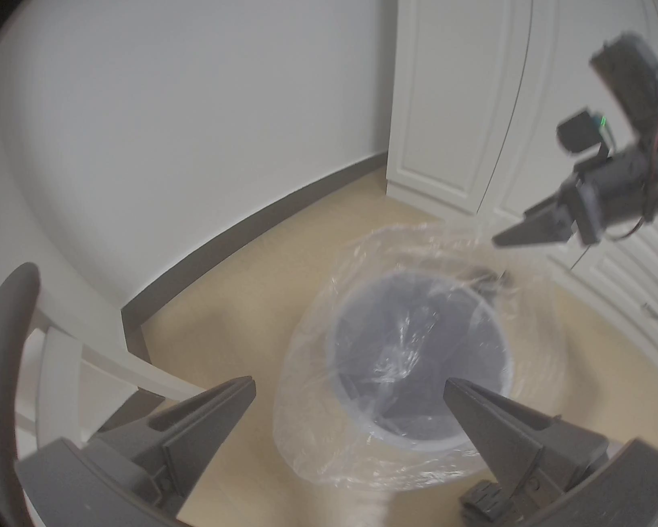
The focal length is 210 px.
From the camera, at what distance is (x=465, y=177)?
599 millimetres

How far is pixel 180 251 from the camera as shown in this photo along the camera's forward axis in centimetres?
56.7

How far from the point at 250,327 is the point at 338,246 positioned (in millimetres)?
369

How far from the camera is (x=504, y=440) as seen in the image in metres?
0.037

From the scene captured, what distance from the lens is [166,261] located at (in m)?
0.542

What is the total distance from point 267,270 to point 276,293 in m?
0.100

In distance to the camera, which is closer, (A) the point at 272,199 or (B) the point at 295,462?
(B) the point at 295,462

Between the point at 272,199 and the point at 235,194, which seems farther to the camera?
the point at 272,199

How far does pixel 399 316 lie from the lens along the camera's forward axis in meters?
0.328

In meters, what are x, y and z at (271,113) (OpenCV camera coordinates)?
(-0.184, -0.465, 0.566)

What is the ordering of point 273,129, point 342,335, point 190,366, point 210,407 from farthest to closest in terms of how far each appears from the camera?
point 273,129
point 190,366
point 342,335
point 210,407

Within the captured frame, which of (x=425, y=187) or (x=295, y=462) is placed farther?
(x=425, y=187)

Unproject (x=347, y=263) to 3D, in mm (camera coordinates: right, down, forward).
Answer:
(57, -1, 634)

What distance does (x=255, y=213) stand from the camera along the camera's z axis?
0.709 m

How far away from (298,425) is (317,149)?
87.3cm

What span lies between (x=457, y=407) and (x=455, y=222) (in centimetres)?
82.1

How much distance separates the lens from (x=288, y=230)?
0.775 m

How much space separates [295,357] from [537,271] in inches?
33.67

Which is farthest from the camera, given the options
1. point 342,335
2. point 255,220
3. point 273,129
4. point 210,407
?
point 255,220

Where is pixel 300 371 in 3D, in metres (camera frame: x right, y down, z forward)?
(-0.066, 0.232, 0.419)

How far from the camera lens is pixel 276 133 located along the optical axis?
61.7 centimetres

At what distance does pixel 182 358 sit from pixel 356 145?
3.449 ft

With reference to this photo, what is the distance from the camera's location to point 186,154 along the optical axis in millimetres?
458
